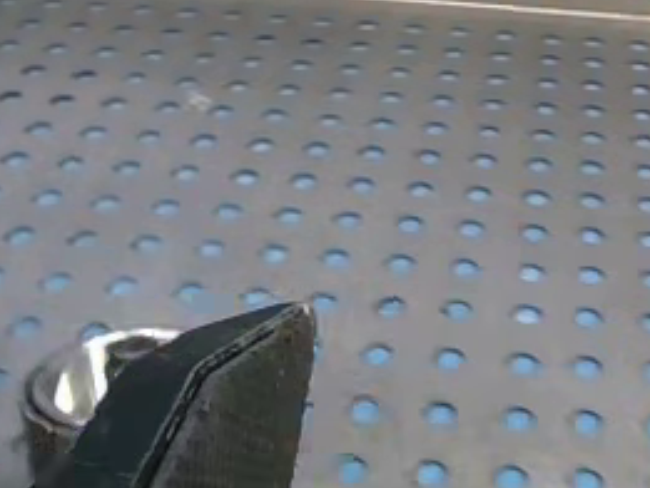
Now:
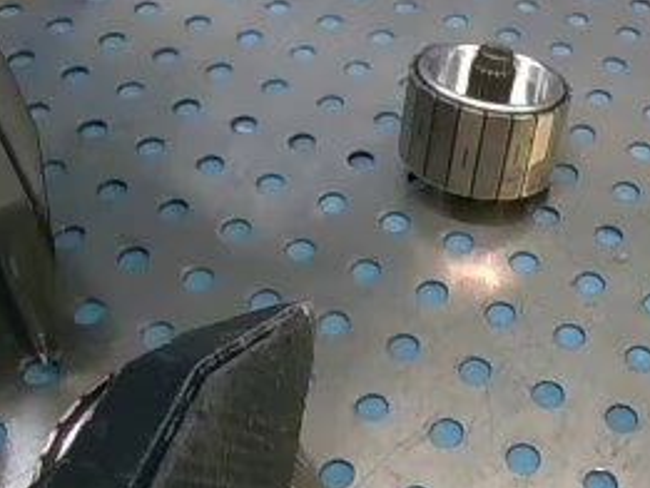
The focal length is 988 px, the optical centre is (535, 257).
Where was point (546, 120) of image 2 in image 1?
hidden
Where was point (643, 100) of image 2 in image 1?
[363, 340]
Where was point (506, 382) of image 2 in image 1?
out of view
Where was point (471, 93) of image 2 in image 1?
hidden
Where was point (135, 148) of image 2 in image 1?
out of view
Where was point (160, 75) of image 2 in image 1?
out of view
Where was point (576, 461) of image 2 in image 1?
out of view
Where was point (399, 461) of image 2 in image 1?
out of view
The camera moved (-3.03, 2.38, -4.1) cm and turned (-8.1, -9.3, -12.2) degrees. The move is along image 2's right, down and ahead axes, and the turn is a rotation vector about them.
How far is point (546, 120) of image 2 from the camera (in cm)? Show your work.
Match in image 1: hidden, so can't triangulate
Depth by eye ≈ 21.1 cm
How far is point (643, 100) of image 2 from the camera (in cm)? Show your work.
Match in image 1: (363, 340)
Lens distortion: small
With the camera's turn undone = (363, 340) rotated by (8.1, 9.3, 12.2) degrees = (525, 180)
Shift in x = 525 - 643 = -118 px
Pixels from centre = 525 - 535 = -10 px
Depth = (focal length · move right - pixels from centre · move ahead) / shift = (988 · (-3.03) - (-10) · (-4.1)) / (-118) = (-2993.64 - 41) / (-118) = -3034.64 / (-118) = 25.7 cm
